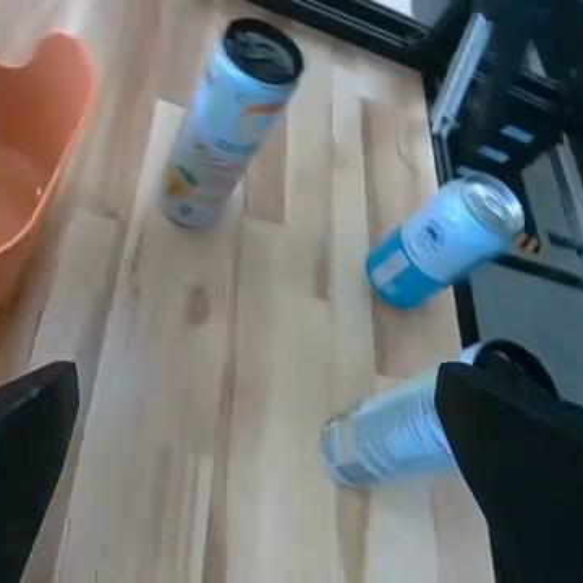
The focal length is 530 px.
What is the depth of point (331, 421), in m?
0.387
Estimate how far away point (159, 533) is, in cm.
32.4
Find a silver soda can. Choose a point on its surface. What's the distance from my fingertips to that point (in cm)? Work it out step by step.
Where the fingertips would meet: pixel (265, 388), depth ≈ 11.0 cm
Silver soda can: pixel (255, 63), depth ≈ 30.9 cm
Forward = object depth − fingertip depth = 30.9 − 11.0 = 19.9 cm
Right of the fingertips ≈ 1.2 cm
Down from the fingertips ≈ -15.6 cm
Total distance = √(forward² + right² + down²) = √(19.9² + 1.2² + (-15.6)²) = 25.3 cm
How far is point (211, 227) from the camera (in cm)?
44.2
